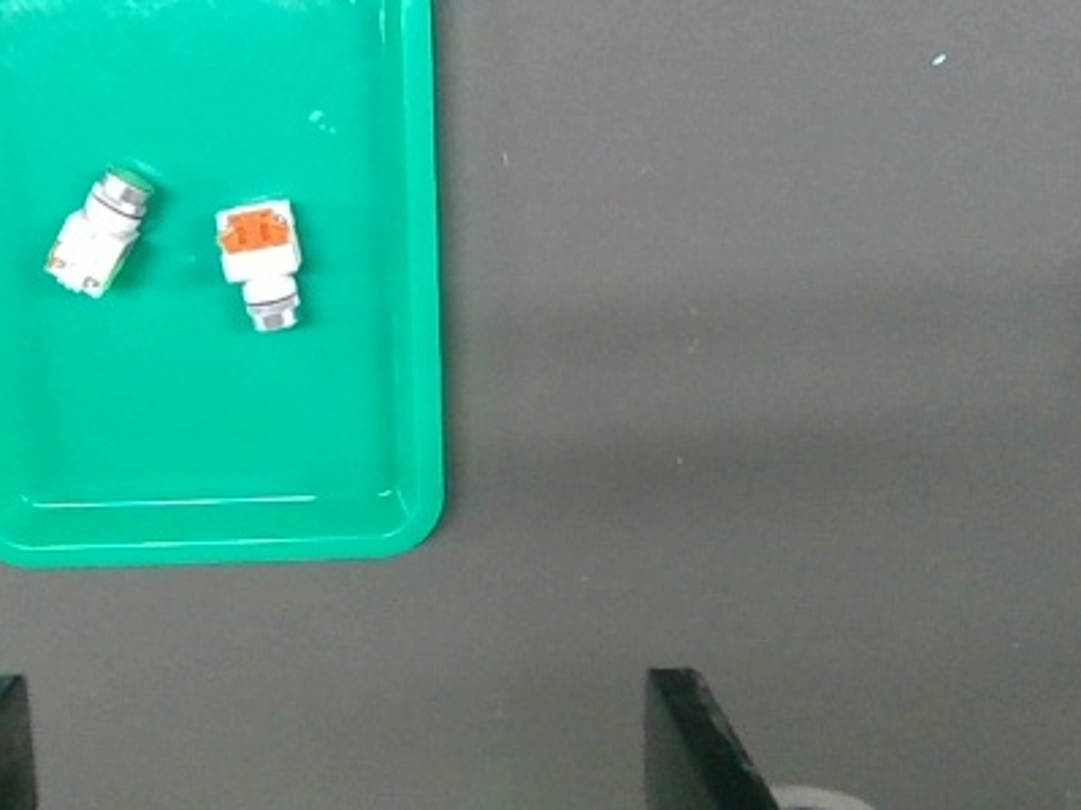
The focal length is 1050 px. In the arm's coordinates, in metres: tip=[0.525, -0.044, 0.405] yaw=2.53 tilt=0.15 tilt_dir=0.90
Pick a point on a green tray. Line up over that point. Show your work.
Green tray: at (242, 60)
Where the gripper would land: (394, 282)
Gap right in the picture ≈ -0.074 m
Gap up in the picture ≈ 0.114 m
Picture right, in the arm's axes = (cos(yaw), sin(yaw)) = (cos(2.53), sin(2.53)) = (-0.819, 0.574)
Picture up, in the arm's axes = (-sin(yaw), cos(yaw)) = (-0.574, -0.819)
Move = gap right · picture right + gap up · picture up = -0.074 · (-0.819, 0.574) + 0.114 · (-0.574, -0.819) = (-0.005, -0.136) m
Goal = tip + move = (0.525, -0.044) + (-0.005, -0.136) = (0.520, -0.180) m
Length of the move = √((-0.005)² + (-0.136)²) = 0.136 m
Lined up to begin with (within 0.02 m)? 0.136 ≥ 0.02, so no
